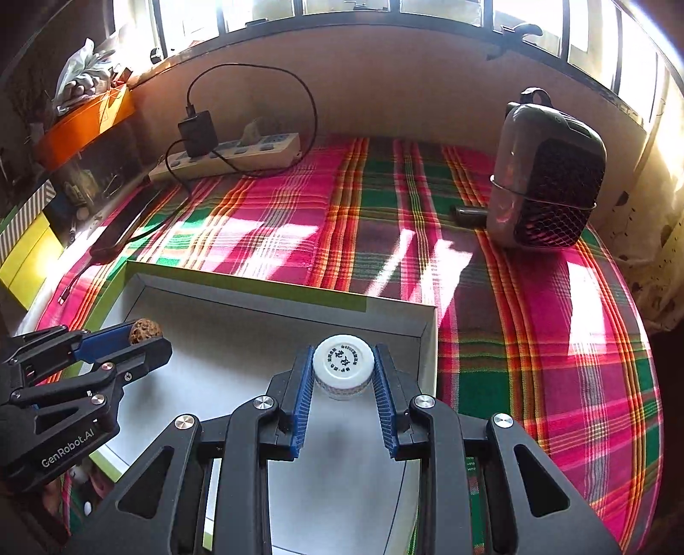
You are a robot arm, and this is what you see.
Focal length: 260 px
Question: how about the plaid cloth @ (513, 342), is it farther than 6.6 centimetres from the camera
Answer: Yep.

Question: Estimate depth: the spot at pixel (285, 304). Tell me briefly.
Answer: Somewhere near 15.8 centimetres.

Question: Depth estimate for the spot at pixel (409, 107), please. Tell me briefly.
Answer: Estimated at 32.2 centimetres.

Question: How far is it from the plaid cloth @ (513, 342) over to the spot at pixel (317, 147)? Tell me briefly.
Answer: 35.2 centimetres or so.

Question: Range to the spot at pixel (317, 147)? Answer in a sentence.
Answer: The camera is 35.1 centimetres from the spot at pixel (317, 147).

Question: Distance from camera: which is greater, the spot at pixel (309, 81) or the spot at pixel (266, 226)? Tell me briefly.
Answer: Farther: the spot at pixel (309, 81)

